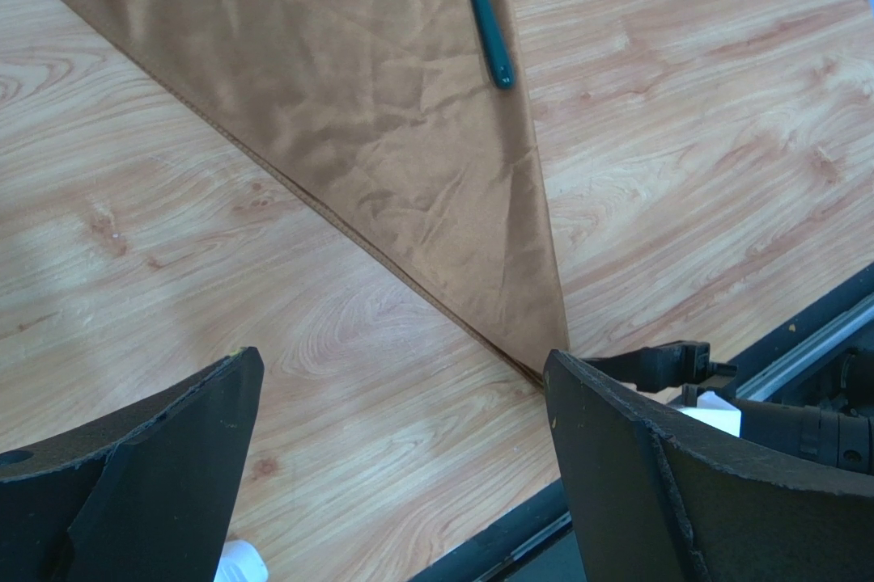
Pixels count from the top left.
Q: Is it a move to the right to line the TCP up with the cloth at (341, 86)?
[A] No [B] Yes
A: A
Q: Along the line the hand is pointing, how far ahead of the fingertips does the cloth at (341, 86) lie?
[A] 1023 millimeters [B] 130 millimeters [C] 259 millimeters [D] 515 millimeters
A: C
